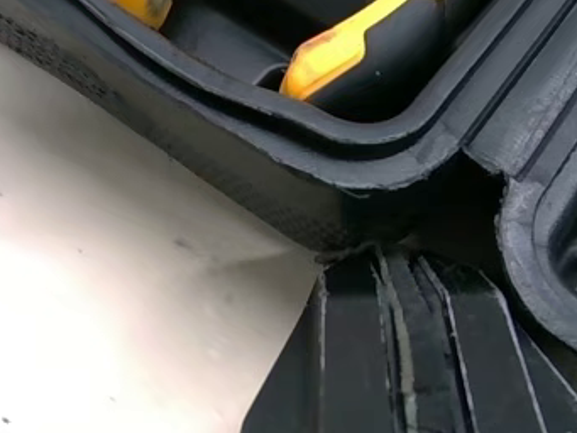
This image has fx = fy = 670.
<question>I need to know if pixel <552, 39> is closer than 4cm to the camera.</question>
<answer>no</answer>
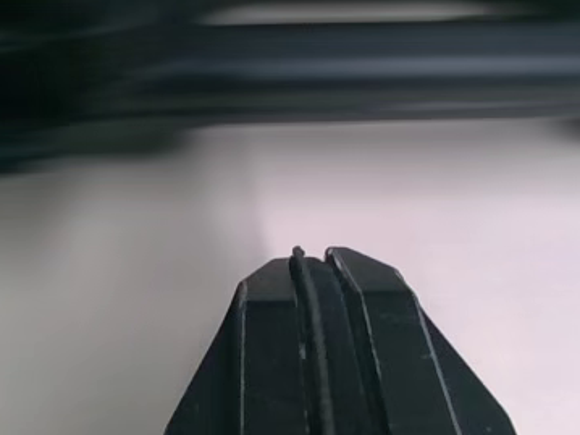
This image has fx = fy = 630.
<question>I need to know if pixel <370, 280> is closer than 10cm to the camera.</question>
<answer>yes</answer>
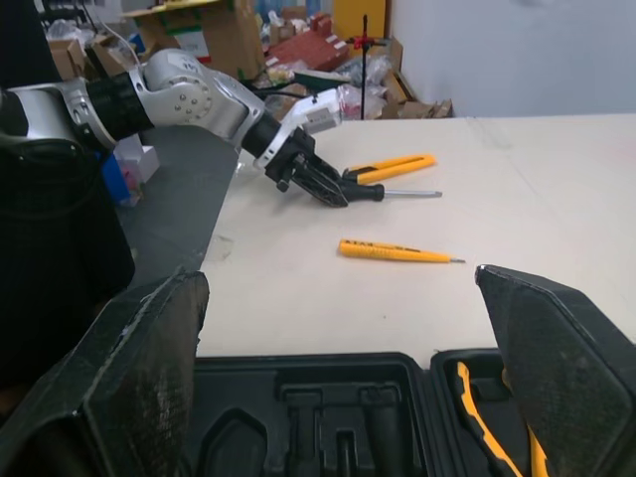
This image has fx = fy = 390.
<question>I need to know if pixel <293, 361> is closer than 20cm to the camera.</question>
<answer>no</answer>
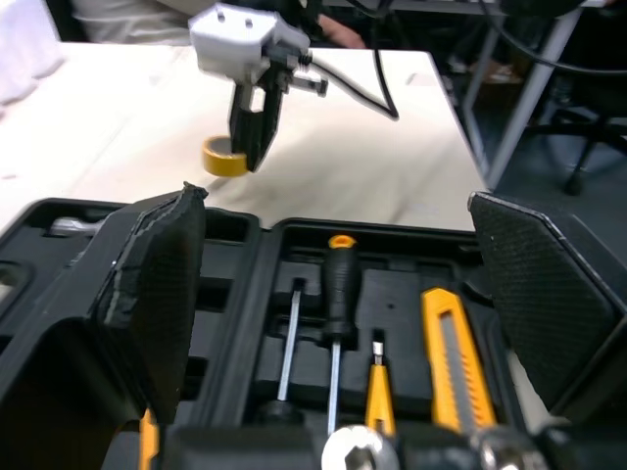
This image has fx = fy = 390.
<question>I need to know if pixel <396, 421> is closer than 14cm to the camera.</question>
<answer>no</answer>
